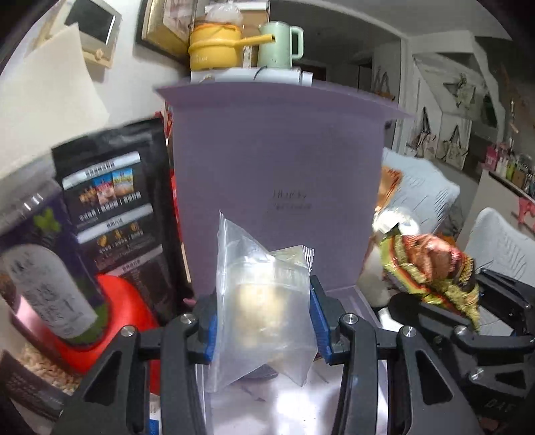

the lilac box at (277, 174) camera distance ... 188 mm
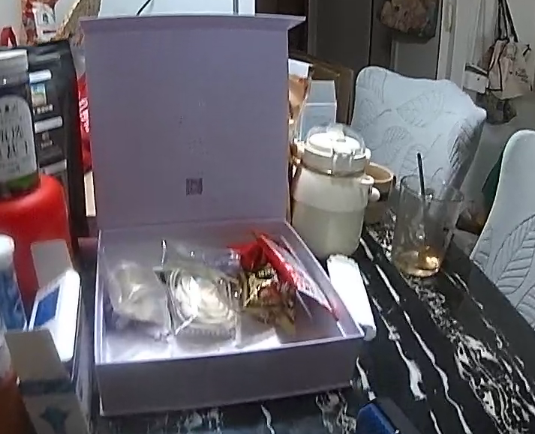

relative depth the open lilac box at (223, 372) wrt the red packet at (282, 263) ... -99 mm
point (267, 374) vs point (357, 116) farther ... point (357, 116)
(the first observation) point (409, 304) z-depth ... 81 mm
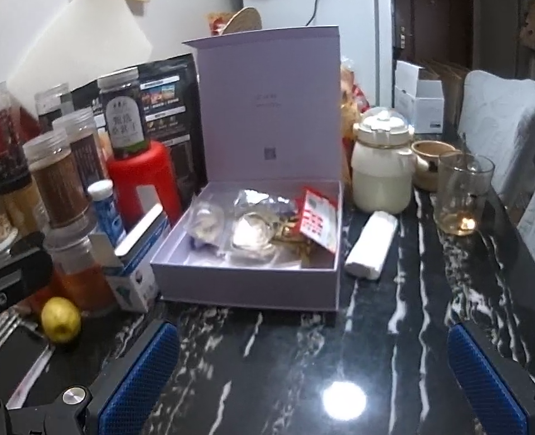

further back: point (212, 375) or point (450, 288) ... point (450, 288)
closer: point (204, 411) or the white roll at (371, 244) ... point (204, 411)
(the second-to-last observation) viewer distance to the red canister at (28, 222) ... 335 mm
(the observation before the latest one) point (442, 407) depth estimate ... 378 mm
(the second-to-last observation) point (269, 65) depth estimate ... 497 mm
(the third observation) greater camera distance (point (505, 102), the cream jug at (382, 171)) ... point (505, 102)
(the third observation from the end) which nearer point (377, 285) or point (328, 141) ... point (328, 141)
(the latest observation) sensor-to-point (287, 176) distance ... 542 mm
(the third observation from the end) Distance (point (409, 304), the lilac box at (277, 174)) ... 153 mm
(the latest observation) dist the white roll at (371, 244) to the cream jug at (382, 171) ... 114 mm
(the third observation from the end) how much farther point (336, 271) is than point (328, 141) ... 71 mm
